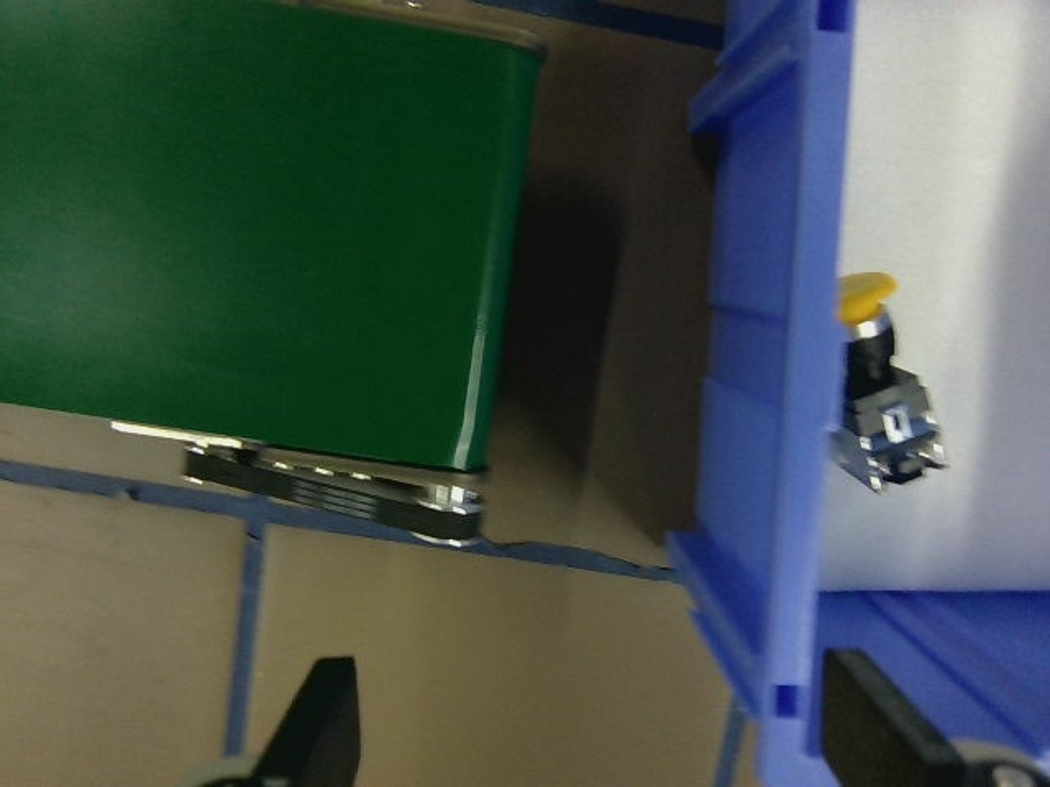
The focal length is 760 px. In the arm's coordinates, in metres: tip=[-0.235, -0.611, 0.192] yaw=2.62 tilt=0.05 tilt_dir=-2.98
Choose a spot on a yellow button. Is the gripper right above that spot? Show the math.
Yellow button: at (862, 291)
Spot straight below the gripper: (540, 485)
Gap right in the picture ≈ 0.122 m
Gap up in the picture ≈ 0.083 m
Picture right, in the arm's axes = (cos(yaw), sin(yaw)) = (cos(2.62), sin(2.62)) = (-0.867, 0.498)
Picture up, in the arm's axes = (-sin(yaw), cos(yaw)) = (-0.498, -0.867)
Move = gap right × picture right + gap up × picture up = 0.122 × (-0.867, 0.498) + 0.083 × (-0.498, -0.867) = (-0.147, -0.011) m
Goal = tip + move = (-0.235, -0.611) + (-0.147, -0.011) = (-0.382, -0.622) m
Length of the move = √((-0.147)² + (-0.011)²) = 0.147 m
Lined up (within 0.02 m)? 0.147 ≥ 0.02, so no
